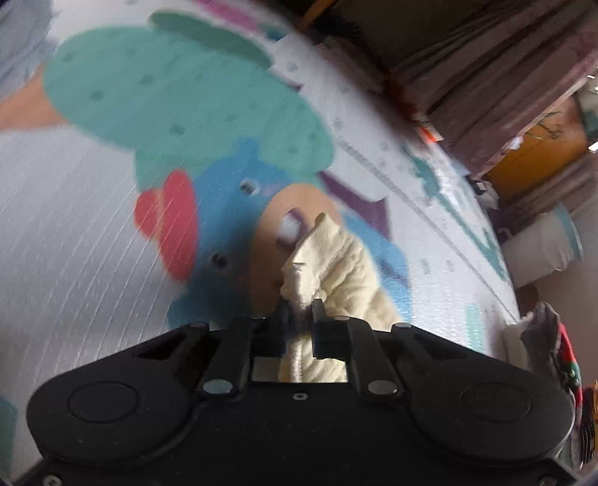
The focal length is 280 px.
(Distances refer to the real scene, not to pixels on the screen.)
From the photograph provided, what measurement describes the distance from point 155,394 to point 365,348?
6.1cm

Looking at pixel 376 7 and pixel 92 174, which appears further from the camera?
pixel 376 7

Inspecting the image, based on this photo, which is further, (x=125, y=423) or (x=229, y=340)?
(x=229, y=340)

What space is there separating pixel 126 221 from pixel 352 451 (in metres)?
0.18

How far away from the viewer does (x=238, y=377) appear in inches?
2.46

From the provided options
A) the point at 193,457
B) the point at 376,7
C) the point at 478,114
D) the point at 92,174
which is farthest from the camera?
the point at 376,7

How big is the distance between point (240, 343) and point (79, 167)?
0.17 meters

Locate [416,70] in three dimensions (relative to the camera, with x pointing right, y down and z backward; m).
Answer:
(0.333, -0.490, -0.639)

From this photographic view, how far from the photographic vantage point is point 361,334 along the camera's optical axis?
90mm

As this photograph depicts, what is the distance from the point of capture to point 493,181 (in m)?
1.50

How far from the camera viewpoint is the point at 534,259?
1202 millimetres

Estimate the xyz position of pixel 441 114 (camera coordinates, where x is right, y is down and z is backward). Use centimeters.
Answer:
(35.5, -31.9, -58.4)

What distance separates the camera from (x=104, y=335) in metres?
0.12

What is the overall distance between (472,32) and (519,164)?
1284 millimetres

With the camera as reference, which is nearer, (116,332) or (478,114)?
(116,332)

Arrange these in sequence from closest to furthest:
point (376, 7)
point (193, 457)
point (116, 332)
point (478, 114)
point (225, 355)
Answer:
point (193, 457)
point (225, 355)
point (116, 332)
point (478, 114)
point (376, 7)

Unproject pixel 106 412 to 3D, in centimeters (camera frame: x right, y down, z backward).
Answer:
(-4.3, 3.8, -4.2)

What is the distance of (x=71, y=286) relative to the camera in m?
0.12

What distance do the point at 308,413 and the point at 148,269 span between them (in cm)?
14.2

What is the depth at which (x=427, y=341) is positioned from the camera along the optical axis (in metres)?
0.08

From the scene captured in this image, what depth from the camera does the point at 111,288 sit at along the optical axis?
13.5 cm

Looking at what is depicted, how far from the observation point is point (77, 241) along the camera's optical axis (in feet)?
0.43

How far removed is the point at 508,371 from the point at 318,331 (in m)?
0.07
